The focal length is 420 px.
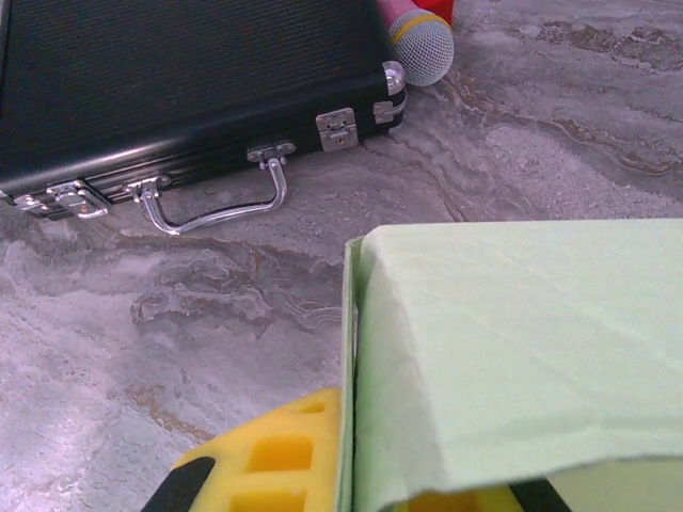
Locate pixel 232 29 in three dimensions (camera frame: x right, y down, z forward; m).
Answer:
(-0.084, -0.166, 0.303)

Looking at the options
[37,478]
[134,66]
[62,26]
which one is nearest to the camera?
[37,478]

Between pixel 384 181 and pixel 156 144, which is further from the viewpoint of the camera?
pixel 384 181

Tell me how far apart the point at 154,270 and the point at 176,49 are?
0.535 ft

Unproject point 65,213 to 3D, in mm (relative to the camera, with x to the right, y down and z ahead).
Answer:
(-215, -33, 317)

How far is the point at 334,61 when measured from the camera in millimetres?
280

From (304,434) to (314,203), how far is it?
25.7cm

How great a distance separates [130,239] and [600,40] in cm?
41.3

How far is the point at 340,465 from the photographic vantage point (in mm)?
61

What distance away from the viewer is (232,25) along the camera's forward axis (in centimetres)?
30.5

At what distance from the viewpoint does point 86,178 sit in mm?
290

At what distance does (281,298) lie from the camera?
0.960ft

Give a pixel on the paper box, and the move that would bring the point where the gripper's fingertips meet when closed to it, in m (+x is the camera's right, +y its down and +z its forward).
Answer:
(512, 341), offset (0.019, -0.025, -0.043)

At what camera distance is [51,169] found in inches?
11.04

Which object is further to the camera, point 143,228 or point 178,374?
point 143,228

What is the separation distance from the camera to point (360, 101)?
28.1cm

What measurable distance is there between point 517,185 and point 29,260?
14.98 inches

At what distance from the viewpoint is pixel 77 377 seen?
0.289 meters
